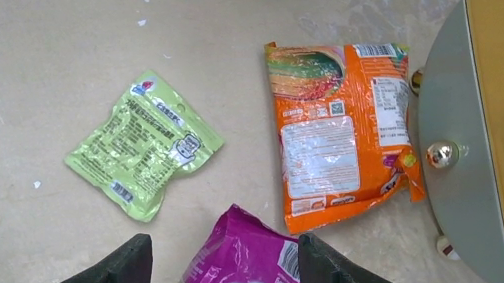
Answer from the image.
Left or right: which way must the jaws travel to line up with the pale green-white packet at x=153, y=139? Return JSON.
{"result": "left"}

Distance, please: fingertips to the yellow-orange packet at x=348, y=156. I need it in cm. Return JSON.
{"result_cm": 20.5}

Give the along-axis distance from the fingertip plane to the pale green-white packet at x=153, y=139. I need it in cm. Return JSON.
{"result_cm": 15.7}

